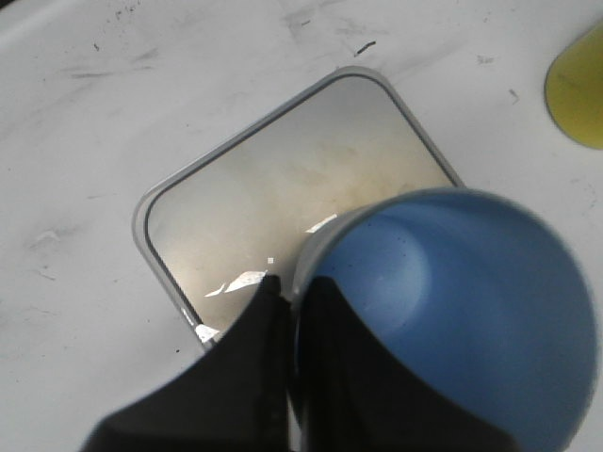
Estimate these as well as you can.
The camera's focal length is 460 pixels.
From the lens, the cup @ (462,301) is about 17 cm away.
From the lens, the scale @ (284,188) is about 21 cm away.
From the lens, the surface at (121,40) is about 26 cm away.
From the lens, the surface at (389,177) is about 22 cm away.
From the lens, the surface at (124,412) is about 6 cm away.
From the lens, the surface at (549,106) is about 26 cm away.
